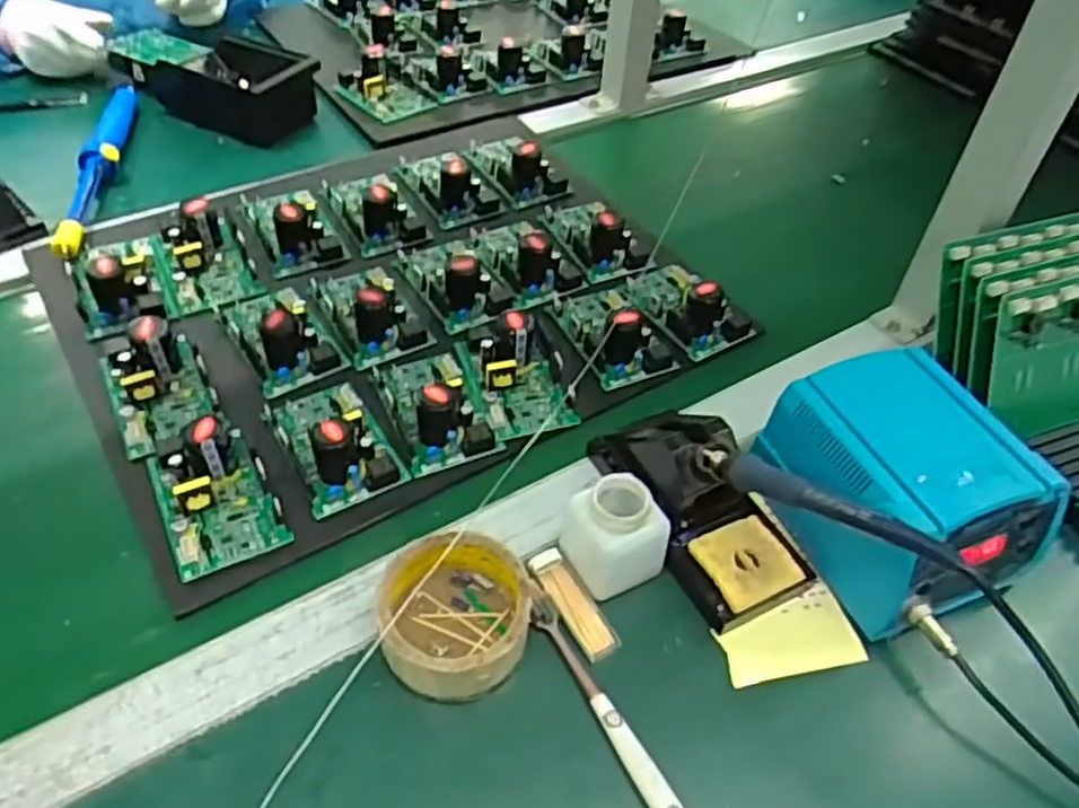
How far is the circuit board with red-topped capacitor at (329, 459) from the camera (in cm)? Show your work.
Opposite edges: (313, 392), (365, 500)
True span ≈ 8.5 cm
Apparent span = √((365 − 313)² + (500 − 392)²) = 120 px
Focal length ≈ 810 px
Distance = focal length × true span ÷ apparent span = 810 × 8.5 ÷ 120 = 57.4 cm
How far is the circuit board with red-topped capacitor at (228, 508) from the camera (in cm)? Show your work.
Opposite edges: (197, 417), (255, 558)
True span ≈ 10.0 cm
Apparent span = √((255 − 197)² + (558 − 417)²) = 152 px
Distance = focal length × true span ÷ apparent span = 810 × 10.0 ÷ 152 = 53.3 cm
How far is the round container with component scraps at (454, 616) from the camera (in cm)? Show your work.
Opposite edges: (452, 531), (452, 702)
True span ≈ 9.8 cm
Apparent span = 702 − 531 = 171 px
Distance = focal length × true span ÷ apparent span = 810 × 9.8 ÷ 171 = 46.4 cm
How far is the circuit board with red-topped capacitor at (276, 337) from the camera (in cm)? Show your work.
Opposite edges: (258, 296), (309, 383)
True span ≈ 8.1 cm
Apparent span = √((309 − 258)² + (383 − 296)²) = 101 px
Distance = focal length × true span ÷ apparent span = 810 × 8.1 ÷ 101 = 65.0 cm
